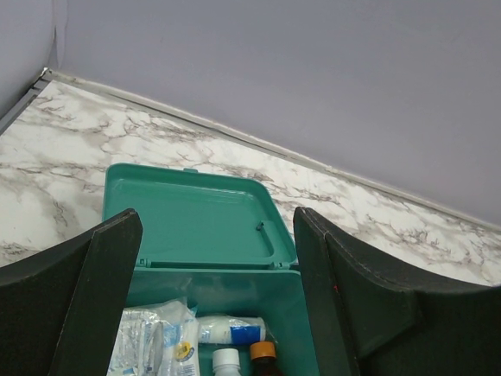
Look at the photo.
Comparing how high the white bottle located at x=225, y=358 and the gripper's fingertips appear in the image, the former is lower.
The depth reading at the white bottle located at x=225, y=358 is 357 mm.
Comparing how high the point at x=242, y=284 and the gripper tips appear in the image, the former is lower.
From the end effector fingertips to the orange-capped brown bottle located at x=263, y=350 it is 296 mm.
